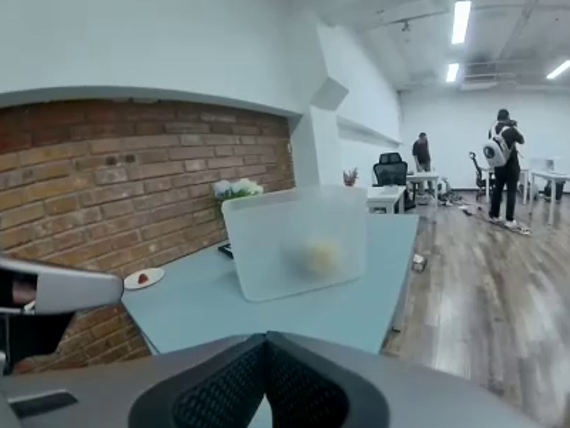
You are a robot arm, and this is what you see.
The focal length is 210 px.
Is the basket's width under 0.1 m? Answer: No
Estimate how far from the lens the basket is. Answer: 0.472 m
